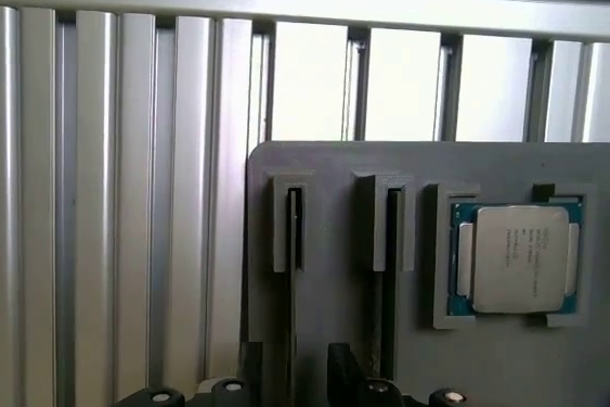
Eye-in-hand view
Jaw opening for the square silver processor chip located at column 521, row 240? About 1.5in.
